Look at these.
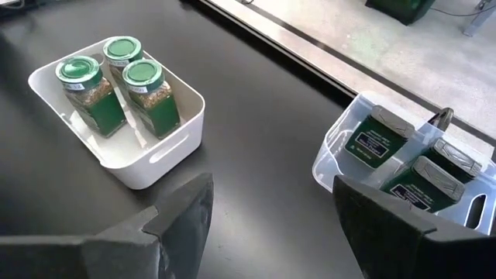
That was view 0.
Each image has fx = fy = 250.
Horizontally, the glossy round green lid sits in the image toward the left.
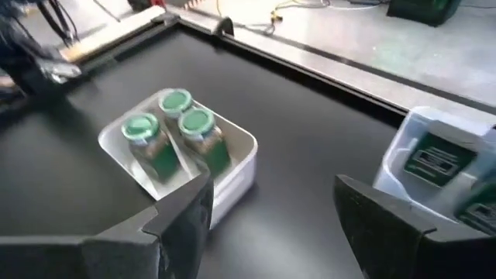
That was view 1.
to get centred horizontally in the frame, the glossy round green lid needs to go right.
